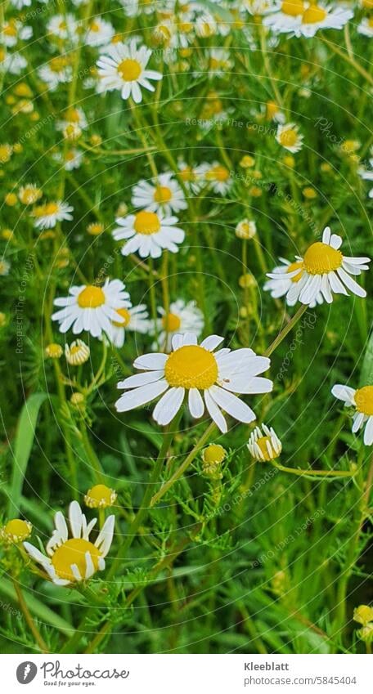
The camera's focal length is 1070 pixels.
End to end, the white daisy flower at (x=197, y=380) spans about 2.2 centimeters.
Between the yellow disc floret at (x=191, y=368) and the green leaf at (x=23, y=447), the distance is 4.8 centimeters.
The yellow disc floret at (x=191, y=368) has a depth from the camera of 15.7 centimeters.
